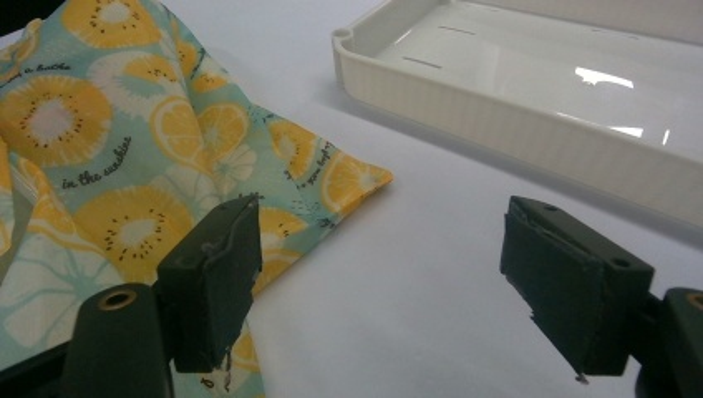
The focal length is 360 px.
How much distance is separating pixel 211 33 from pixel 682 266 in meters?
0.397

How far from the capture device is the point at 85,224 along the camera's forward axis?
144 millimetres

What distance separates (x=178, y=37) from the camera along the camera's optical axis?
0.235 metres

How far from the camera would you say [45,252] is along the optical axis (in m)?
0.125

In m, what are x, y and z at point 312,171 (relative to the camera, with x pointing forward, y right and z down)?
(0.208, -0.022, -0.015)

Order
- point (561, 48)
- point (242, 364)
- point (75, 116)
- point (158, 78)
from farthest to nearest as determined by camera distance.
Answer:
point (561, 48) > point (158, 78) > point (75, 116) > point (242, 364)

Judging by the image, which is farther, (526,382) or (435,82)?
(435,82)

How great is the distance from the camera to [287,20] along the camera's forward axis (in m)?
0.360

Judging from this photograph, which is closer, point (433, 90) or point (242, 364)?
point (242, 364)

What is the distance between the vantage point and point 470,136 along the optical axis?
221 mm

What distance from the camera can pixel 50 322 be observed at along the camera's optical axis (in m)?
0.115

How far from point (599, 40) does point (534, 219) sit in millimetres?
295

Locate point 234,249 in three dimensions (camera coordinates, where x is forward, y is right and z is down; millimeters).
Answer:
(78, -25, 11)

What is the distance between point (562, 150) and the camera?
19.0cm

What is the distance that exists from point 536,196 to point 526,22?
0.205 metres

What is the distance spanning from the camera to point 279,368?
0.150 m

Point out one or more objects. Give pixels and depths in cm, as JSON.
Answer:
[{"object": "cloth", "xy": [108, 166], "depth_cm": 15.5}]

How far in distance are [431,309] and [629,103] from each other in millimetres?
207
